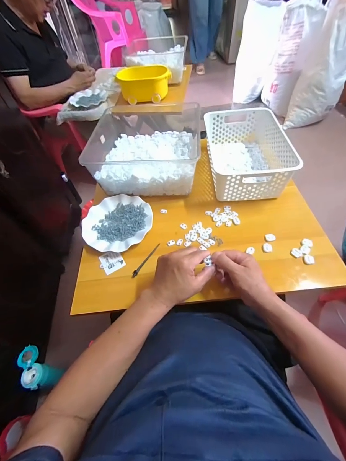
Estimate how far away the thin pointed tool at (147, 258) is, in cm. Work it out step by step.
Edges: (157, 244), (132, 278)
Actual size across the line of sight ≈ 10.2 cm
Apparent size = sqrt((157 - 132)^2 + (278 - 244)^2) = 42 px
Focal length ≈ 210 px
Distance from the camera = focal length * actual size / apparent size = 210 * 10.2 / 42 = 51.0 cm
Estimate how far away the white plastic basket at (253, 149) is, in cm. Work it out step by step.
Edges: (209, 161), (302, 161)
Actual size across the line of sight ≈ 27.9 cm
Apparent size = 302 - 209 = 93 px
Distance from the camera = focal length * actual size / apparent size = 210 * 27.9 / 93 = 63.0 cm
